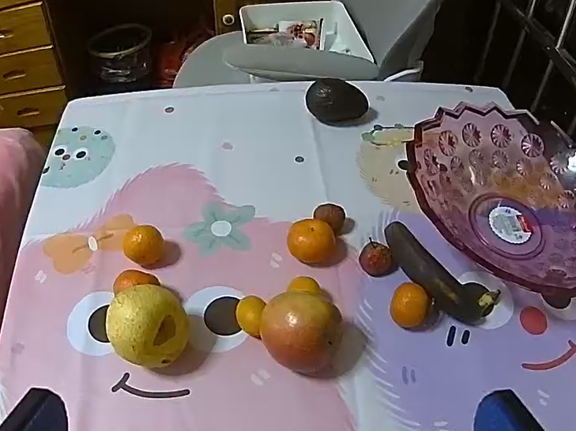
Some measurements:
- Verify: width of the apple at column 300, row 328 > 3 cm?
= Yes.
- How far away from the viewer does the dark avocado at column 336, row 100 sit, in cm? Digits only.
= 57.8
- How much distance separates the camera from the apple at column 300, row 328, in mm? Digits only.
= 377
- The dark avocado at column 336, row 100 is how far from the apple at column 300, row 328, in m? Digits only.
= 0.327
